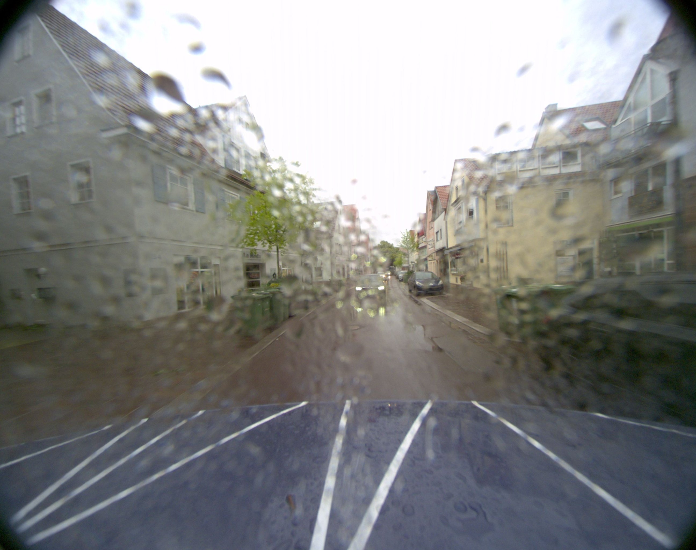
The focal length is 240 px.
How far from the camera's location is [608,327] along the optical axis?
8.15 feet

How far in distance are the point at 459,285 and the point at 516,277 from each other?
631cm

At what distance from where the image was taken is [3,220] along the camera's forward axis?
9.22m

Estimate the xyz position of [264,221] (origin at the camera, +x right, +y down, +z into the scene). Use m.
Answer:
(-2.79, -1.84, 8.02)

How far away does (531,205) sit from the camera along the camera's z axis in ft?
48.0

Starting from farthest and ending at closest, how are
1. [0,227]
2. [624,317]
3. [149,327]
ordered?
[0,227]
[149,327]
[624,317]

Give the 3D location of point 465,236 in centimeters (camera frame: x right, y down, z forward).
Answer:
(792, -280, 1669)

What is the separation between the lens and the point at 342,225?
114 ft

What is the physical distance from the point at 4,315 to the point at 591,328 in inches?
679

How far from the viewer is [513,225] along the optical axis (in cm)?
1492

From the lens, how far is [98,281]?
8.21m

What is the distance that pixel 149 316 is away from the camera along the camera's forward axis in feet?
26.6

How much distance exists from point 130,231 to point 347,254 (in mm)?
30301

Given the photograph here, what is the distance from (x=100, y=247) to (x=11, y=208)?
15.4 feet

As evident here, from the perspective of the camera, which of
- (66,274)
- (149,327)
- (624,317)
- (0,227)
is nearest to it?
(624,317)

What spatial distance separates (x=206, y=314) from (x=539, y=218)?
1852cm

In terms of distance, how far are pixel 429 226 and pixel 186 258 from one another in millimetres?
35202

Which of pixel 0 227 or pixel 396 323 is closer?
pixel 396 323

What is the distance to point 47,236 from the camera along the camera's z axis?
28.3 feet

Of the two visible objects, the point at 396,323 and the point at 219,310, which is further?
the point at 219,310

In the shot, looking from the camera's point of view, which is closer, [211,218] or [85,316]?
[85,316]

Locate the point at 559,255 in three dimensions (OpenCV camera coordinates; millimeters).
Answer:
(12353, -1295, 14364)

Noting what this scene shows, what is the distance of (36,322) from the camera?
942 cm
